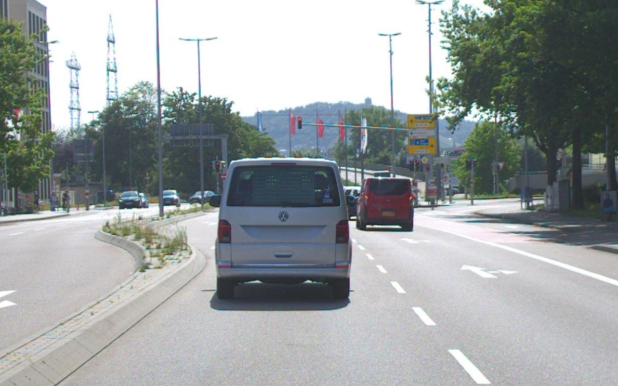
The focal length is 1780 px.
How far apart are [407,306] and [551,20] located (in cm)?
3670

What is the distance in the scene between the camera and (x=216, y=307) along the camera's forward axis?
22.9 meters

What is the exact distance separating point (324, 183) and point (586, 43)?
3925cm

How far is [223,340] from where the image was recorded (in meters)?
18.1

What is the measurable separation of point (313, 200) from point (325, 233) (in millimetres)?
448

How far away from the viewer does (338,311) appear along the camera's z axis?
2224cm

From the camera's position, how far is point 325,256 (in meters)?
23.3

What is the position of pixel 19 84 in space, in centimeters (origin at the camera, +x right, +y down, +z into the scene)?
(-1285, -480, 7922)

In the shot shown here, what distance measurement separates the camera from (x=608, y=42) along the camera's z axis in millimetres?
57880

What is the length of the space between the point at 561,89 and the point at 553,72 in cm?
105

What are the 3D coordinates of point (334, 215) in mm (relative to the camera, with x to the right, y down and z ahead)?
(340, 293, 23372)

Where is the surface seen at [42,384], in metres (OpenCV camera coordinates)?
(-1.97, 1.41, 13.16)

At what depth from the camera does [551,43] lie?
60131mm

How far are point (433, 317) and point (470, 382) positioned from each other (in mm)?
7007

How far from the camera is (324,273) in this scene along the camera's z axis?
23.2 meters

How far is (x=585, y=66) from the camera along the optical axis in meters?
60.6

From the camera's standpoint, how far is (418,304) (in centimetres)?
2371
